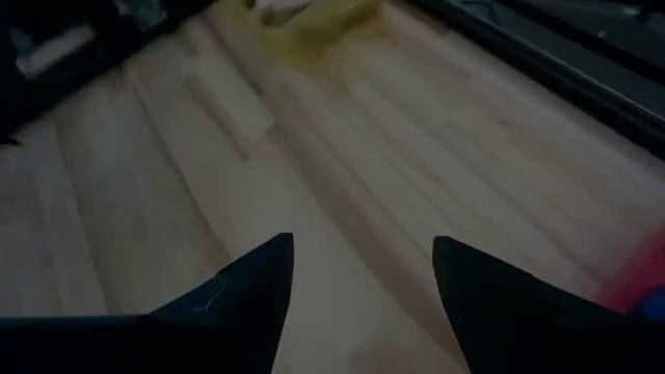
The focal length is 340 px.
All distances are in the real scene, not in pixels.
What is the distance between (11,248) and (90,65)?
0.298 m

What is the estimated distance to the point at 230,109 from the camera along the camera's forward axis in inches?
17.93

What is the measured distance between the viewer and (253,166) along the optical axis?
0.405m

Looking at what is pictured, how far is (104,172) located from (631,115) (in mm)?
612

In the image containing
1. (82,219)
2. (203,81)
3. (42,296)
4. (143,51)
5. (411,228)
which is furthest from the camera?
(143,51)

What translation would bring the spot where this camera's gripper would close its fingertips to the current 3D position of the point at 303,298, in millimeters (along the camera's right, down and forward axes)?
(-41, 87, 214)

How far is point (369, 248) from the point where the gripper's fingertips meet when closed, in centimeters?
22.7

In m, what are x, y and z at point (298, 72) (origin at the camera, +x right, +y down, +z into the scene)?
(-0.050, -0.158, 0.460)

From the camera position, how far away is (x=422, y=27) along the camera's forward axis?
0.449 m

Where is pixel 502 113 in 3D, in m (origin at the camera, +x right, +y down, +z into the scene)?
(0.181, -0.081, 0.366)

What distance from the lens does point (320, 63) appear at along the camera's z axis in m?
0.458

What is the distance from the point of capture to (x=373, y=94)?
1.364ft

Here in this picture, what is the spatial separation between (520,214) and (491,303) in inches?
10.96

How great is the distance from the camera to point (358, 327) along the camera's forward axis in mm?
302

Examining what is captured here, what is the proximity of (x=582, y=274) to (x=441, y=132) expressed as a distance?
186mm

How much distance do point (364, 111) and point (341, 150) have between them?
0.058 m

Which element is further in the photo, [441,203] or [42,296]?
[42,296]

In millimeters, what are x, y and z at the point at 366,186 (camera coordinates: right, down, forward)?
(33, -2, 362)

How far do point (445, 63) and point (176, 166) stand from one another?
0.360 m

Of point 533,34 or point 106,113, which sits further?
point 106,113

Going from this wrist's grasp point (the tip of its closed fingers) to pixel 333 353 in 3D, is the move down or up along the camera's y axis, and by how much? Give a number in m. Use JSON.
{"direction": "down", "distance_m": 0.127}

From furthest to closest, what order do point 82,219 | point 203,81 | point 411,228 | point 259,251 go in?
point 203,81, point 82,219, point 411,228, point 259,251

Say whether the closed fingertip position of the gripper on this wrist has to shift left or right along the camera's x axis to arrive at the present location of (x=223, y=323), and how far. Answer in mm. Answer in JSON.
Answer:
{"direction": "left", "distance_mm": 29}

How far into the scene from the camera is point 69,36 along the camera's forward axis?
0.620 meters

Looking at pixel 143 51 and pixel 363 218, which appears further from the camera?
pixel 143 51

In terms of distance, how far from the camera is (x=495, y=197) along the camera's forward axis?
1.075ft

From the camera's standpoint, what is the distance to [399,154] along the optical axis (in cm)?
37.1
